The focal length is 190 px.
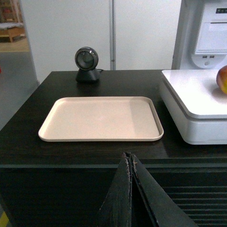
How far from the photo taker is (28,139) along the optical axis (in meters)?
0.458

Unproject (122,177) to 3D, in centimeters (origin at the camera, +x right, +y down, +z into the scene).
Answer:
(0.4, 2.7, 7.9)

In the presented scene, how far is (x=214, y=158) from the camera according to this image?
0.391m

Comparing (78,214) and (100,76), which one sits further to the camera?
(100,76)

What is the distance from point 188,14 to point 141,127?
0.404m

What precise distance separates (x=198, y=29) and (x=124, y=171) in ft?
2.087

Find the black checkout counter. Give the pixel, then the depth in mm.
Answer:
[50, 84], 750 mm

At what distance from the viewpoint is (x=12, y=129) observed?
493 mm

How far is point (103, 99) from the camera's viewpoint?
62.4 cm

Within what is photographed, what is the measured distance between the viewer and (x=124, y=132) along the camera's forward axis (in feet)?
1.550

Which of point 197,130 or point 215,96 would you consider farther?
point 215,96

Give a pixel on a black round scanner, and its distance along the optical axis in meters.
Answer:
[86,63], 0.740 meters

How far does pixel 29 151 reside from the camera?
1.384ft

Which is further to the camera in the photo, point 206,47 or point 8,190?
point 206,47

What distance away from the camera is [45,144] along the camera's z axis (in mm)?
441

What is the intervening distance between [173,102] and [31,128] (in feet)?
1.228

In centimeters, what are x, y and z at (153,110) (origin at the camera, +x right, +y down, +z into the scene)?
(11.5, -1.0, 54.9)

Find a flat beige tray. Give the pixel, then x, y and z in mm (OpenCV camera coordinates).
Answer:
(101,117), at (-34, 13, 536)

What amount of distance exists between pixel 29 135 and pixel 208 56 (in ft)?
2.006

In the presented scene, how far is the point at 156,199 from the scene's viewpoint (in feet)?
0.222
